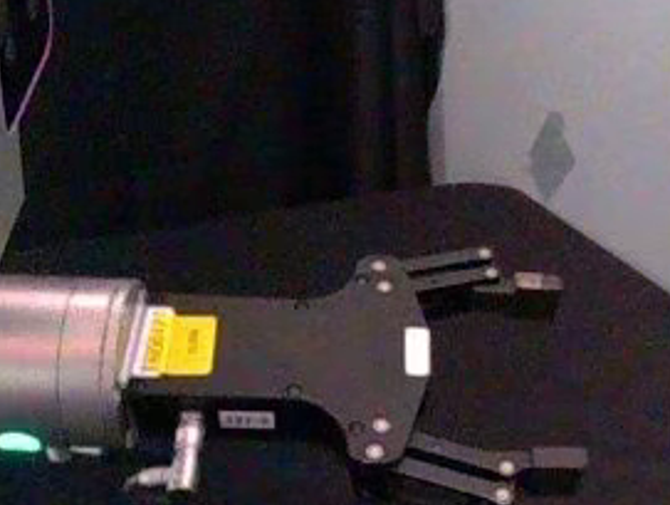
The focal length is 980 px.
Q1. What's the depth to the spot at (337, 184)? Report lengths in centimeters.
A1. 100.3 cm

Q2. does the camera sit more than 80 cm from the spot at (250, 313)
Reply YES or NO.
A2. NO

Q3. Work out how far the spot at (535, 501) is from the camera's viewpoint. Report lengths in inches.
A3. 18.0 in

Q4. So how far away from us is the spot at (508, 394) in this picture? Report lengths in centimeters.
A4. 54.6 cm

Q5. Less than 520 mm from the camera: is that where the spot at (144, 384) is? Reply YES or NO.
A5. YES

